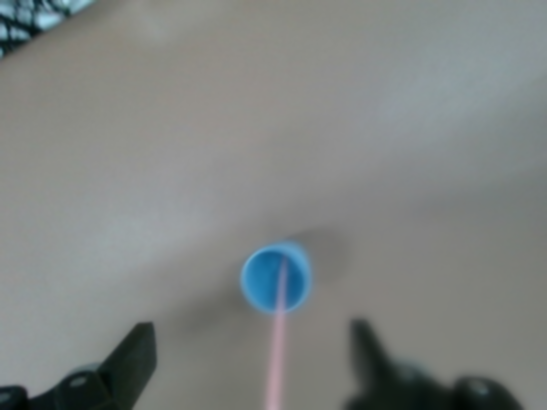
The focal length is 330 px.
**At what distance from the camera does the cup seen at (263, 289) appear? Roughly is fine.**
Looking through the camera, the cup seen at (263, 289) is about 43 cm away.

